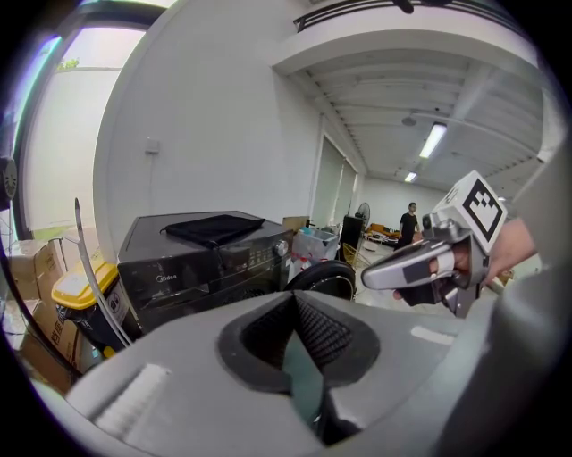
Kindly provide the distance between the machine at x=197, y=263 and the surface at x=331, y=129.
2.87 metres.
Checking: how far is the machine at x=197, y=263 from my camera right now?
0.28 metres.
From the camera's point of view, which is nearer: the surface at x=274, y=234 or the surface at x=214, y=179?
The surface at x=274, y=234.
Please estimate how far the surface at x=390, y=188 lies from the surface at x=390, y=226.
1.48 metres.
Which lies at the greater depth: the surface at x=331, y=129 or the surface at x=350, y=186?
The surface at x=350, y=186.
